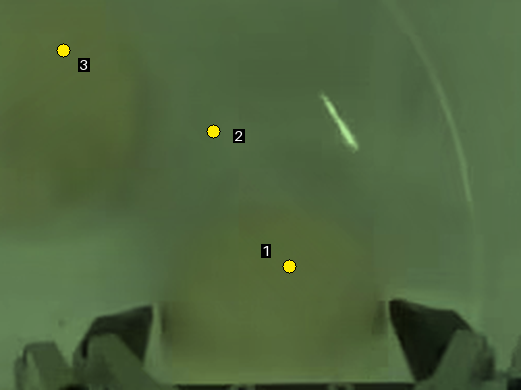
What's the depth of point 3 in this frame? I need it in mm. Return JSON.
{"estimate_mm": 220}
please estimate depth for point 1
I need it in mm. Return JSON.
{"estimate_mm": 245}
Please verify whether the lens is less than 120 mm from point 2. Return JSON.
{"estimate": false}
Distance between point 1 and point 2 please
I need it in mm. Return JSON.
{"estimate_mm": 55}
